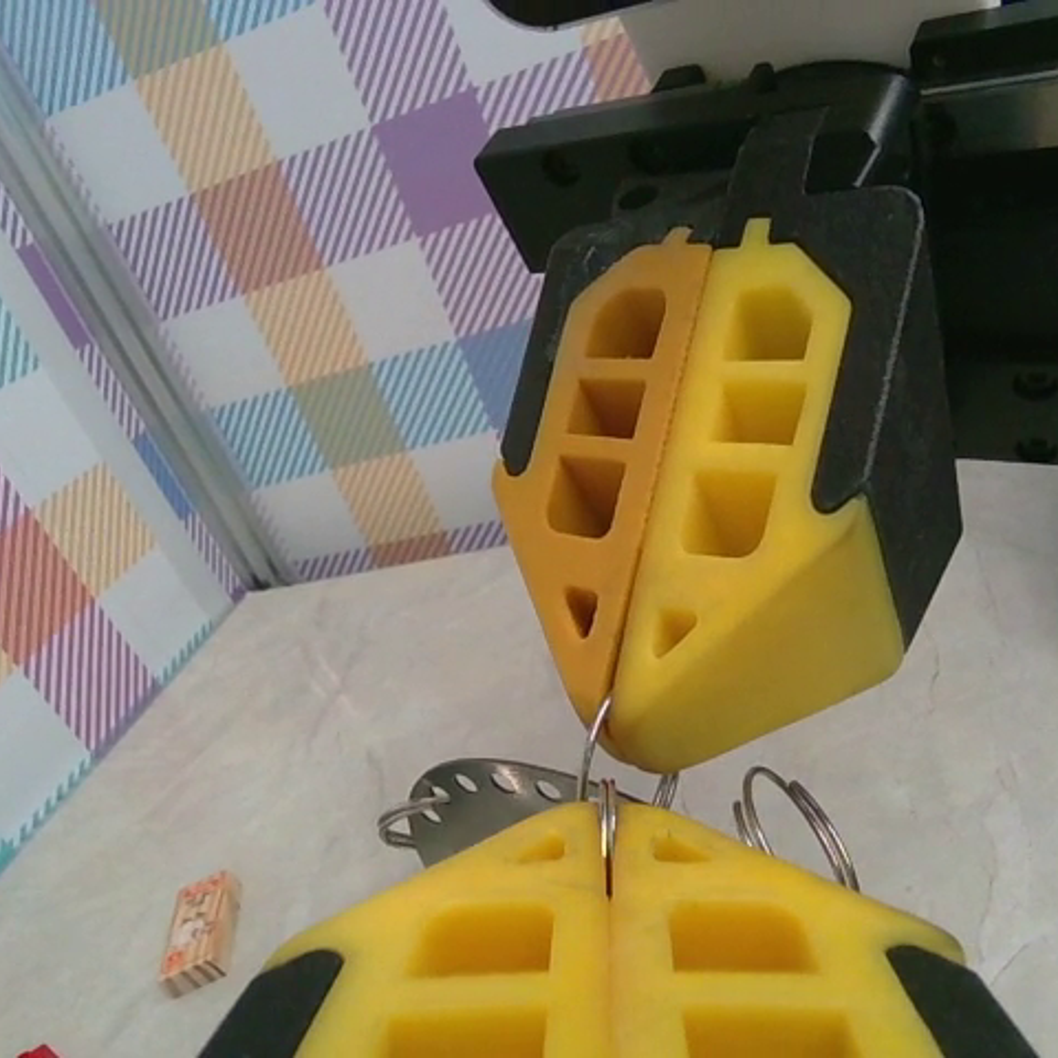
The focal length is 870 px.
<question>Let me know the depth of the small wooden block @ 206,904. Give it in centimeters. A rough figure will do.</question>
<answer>Approx. 45 cm</answer>
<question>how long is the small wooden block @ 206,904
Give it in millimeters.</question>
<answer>Approx. 60 mm</answer>
